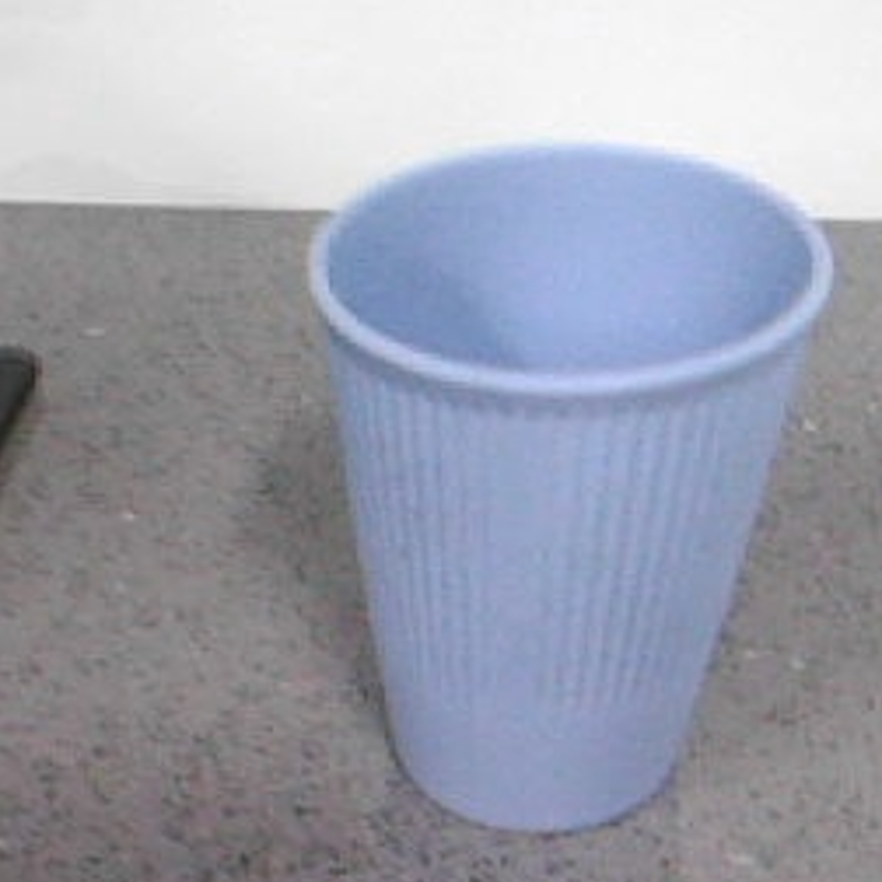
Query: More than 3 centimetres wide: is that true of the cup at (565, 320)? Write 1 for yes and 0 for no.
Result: 1
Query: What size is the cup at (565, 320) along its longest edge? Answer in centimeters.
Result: 11.8 centimetres
